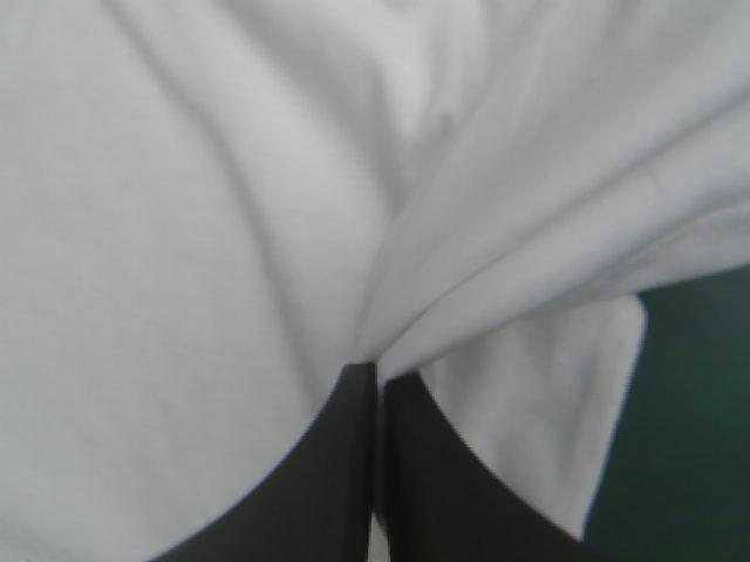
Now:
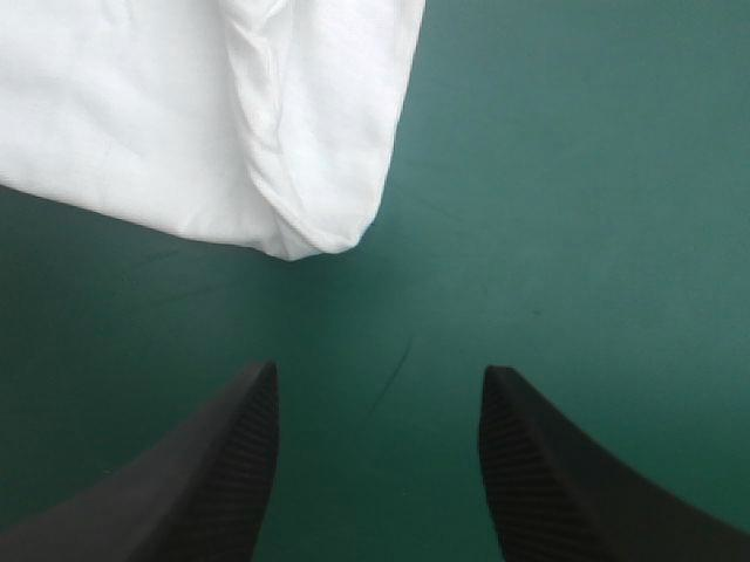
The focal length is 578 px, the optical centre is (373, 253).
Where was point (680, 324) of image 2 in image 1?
out of view
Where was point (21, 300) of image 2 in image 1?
out of view
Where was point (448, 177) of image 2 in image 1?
out of view
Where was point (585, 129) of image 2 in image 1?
out of view
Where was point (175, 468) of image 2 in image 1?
on the gripper
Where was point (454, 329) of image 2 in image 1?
out of view
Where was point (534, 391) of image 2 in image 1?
on the gripper
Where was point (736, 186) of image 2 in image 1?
out of view
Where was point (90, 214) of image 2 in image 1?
out of view
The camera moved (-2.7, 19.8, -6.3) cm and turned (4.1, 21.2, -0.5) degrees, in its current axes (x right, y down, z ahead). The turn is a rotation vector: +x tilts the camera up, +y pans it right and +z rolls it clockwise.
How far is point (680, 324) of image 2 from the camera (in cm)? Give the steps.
Same point in image 1: out of view, so can't triangulate
Depth ≈ 26.3 cm
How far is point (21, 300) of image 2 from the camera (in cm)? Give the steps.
Same point in image 1: out of view, so can't triangulate
Depth ≈ 22.6 cm
